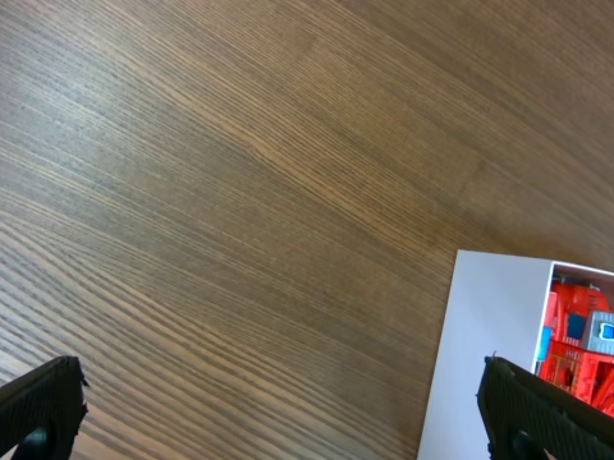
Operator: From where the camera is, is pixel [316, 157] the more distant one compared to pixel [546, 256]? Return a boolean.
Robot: false
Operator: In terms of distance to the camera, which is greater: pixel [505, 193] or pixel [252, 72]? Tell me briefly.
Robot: Of pixel [505, 193] and pixel [252, 72], the one sitting further away is pixel [505, 193].
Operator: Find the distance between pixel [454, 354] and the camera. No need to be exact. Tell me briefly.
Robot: Measured from the camera, pixel [454, 354] is 31cm away.
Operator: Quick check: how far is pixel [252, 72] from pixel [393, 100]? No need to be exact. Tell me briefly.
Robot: From pixel [252, 72] to pixel [393, 100] it is 11cm.
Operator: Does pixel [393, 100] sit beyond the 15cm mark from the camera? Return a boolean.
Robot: true
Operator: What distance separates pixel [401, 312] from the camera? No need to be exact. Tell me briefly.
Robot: Relative to the camera, pixel [401, 312] sits at a depth of 33cm.
